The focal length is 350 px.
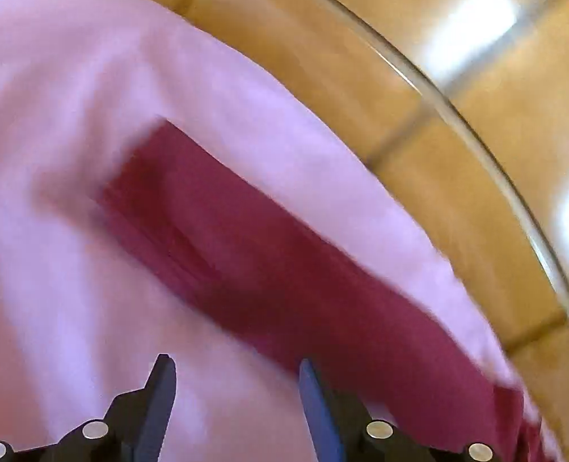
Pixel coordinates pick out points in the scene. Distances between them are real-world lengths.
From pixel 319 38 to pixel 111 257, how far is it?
446 mm

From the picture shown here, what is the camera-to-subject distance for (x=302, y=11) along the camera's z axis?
436 mm

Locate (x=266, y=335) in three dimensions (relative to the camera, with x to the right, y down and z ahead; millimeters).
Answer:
(-8, 51, 164)

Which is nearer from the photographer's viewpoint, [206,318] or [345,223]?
[206,318]

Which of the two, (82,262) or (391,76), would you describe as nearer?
(82,262)

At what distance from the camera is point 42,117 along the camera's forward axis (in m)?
0.16

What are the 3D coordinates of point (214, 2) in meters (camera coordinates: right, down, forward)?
(-0.097, -0.373, 0.468)

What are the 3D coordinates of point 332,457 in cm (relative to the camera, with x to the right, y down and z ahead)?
(1.3, 5.3, 7.0)

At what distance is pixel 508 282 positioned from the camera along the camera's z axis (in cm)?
49.0

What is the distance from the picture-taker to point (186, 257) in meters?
0.16

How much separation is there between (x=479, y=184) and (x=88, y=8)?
1.793 feet

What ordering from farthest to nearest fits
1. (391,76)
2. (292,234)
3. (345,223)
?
1. (391,76)
2. (345,223)
3. (292,234)

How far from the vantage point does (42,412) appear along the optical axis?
8.3 cm

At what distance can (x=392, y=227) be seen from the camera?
1.159 ft

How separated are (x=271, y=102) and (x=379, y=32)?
0.703 feet

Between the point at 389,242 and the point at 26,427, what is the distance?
315mm

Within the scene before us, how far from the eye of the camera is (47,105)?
0.544 ft

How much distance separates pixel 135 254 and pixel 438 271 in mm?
337

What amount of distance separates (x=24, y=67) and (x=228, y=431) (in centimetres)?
25.9

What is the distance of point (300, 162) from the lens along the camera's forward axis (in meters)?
0.31

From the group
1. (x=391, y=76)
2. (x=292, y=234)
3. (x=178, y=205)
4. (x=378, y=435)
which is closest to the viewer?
(x=378, y=435)

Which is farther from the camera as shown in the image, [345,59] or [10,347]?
[345,59]

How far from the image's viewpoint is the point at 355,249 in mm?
277
